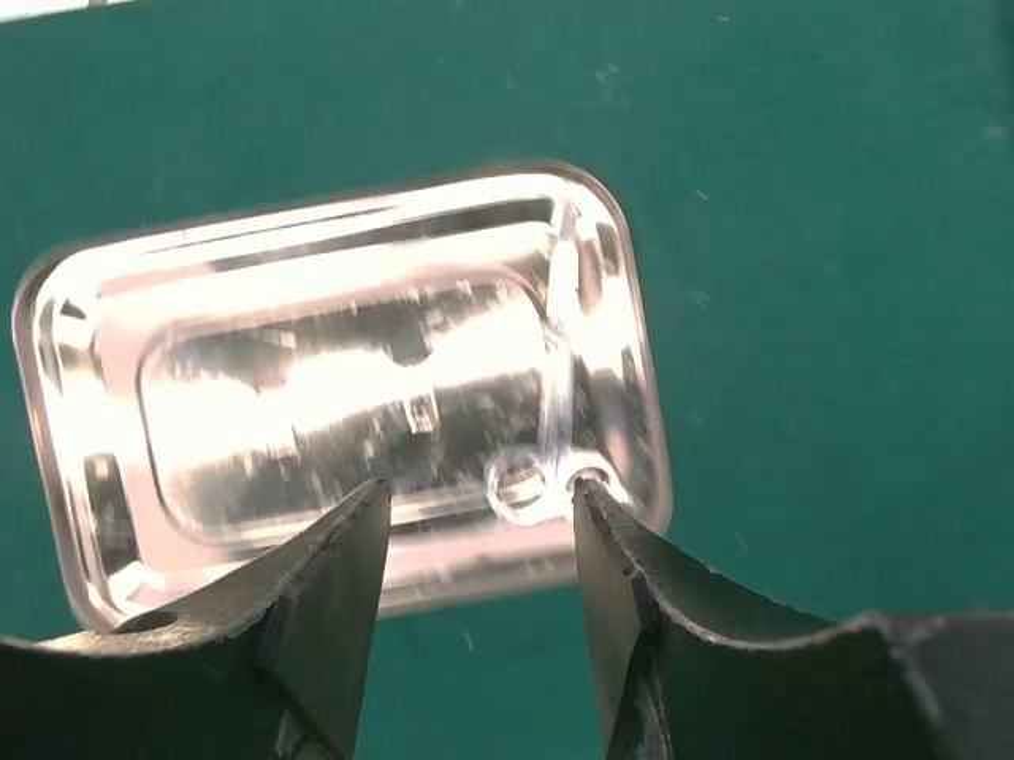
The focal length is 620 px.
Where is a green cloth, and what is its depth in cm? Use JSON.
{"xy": [804, 157], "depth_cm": 24.2}
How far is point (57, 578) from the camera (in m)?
0.252
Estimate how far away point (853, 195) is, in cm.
24.2
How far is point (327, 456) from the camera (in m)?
0.249
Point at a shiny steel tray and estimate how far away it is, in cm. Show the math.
Pixel: (438, 341)
Endpoints: (39, 463), (648, 357)
Apparent span = √((648 − 39)² + (463 − 357)²) = 618 px
True span ≈ 24.8 cm
Distance from the camera = focal length × true span ÷ apparent span = 620 × 24.8 ÷ 618 = 24.9 cm
